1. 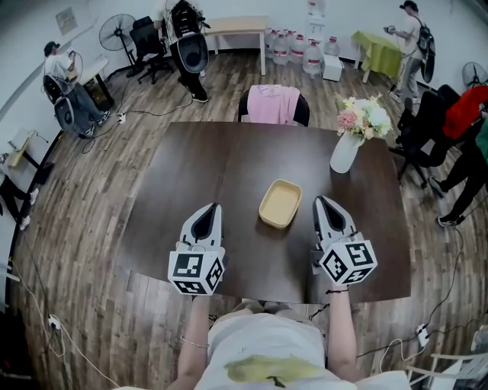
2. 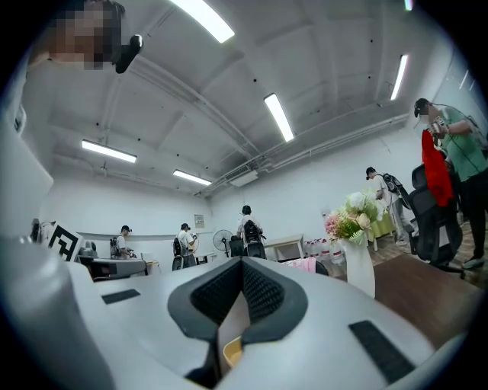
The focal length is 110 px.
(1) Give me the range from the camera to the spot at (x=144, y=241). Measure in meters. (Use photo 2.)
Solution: The depth at the spot at (x=144, y=241) is 2.46 metres.
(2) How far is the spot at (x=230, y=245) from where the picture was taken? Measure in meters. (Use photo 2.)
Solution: The distance from the camera to the spot at (x=230, y=245) comes out to 3.46 metres.
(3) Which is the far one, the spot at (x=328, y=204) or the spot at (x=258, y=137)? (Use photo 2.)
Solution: Of the spot at (x=328, y=204) and the spot at (x=258, y=137), the more distant from the viewpoint is the spot at (x=258, y=137).
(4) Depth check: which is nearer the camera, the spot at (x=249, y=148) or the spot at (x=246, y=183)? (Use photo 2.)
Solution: Comparing the spot at (x=249, y=148) and the spot at (x=246, y=183), the smaller distance from the camera belongs to the spot at (x=249, y=148).
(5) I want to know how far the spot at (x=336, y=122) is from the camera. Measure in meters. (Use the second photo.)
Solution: The camera sees the spot at (x=336, y=122) at a depth of 2.47 metres.
